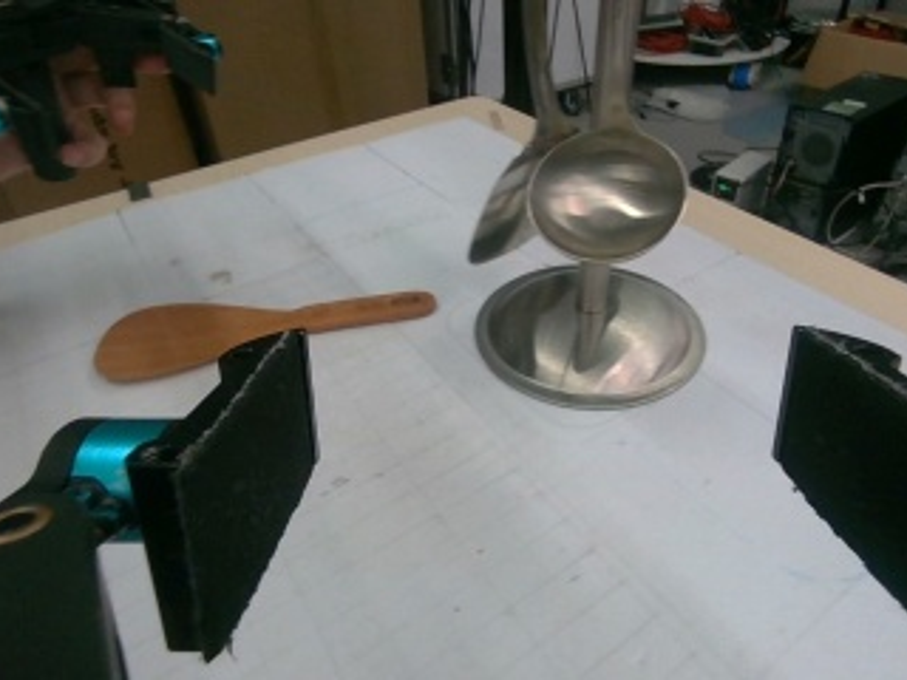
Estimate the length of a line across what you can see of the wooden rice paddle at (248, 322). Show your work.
Actual span ≈ 19.9 cm
Edge pixels: (98, 353), (404, 292)
Span in the image = √((404 − 98)² + (353 − 292)²) = 312 px
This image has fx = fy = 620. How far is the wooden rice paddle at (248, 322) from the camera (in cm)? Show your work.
Distance = focal length × actual span ÷ span in the image = 620 × 19.9 ÷ 312 = 39.5 cm
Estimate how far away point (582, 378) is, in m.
0.36
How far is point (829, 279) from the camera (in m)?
0.45
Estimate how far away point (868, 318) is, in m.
0.40
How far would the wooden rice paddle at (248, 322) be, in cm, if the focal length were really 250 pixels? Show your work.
Distance = focal length × actual span ÷ span in the image = 250 × 19.9 ÷ 312 = 15.9 cm
